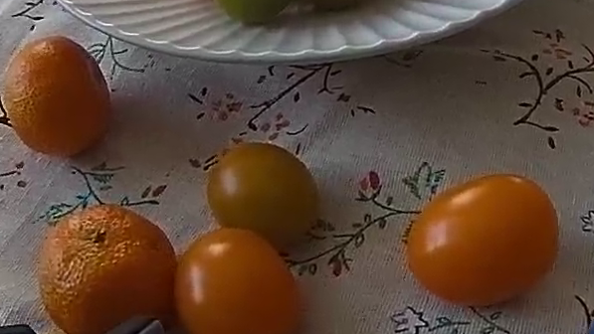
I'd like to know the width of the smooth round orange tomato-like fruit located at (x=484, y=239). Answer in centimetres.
3.8 centimetres
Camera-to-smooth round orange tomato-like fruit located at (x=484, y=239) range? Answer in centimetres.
Looks like 17.3 centimetres.
